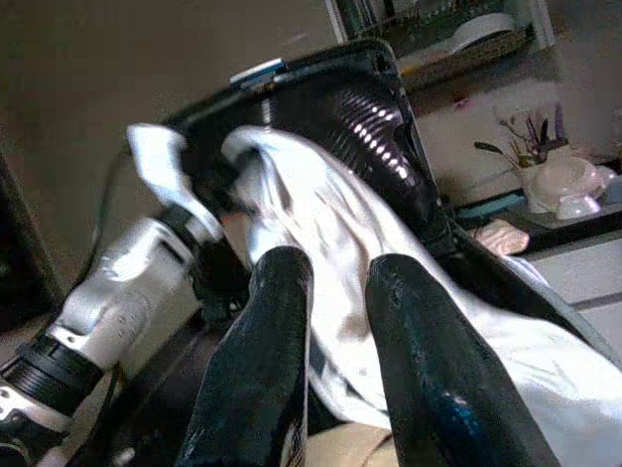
Please identify which of the spot at pixel <248, 327> and the spot at pixel <167, 206> is nearest the camera.
the spot at pixel <248, 327>
Which is at less depth: the spot at pixel <416, 298> or the spot at pixel <574, 348>?
the spot at pixel <416, 298>
Estimate how far from the lens the spot at pixel <212, 230> is. Give it in cm.
38.1 cm
Depth reading at the spot at pixel <250, 90>? Give it in cm.
79.0 cm
Measure how far the spot at pixel <574, 348> and the spot at pixel <416, 298> are from each other. Give it in cm.
33.2 cm
How far away does the spot at pixel <298, 435> sit from the point where this was shot? Give it in cm.
6.1 cm
How far is it from the spot at pixel <250, 90> over to the spot at pixel <298, 435>? Give it in cm.
80.2 cm
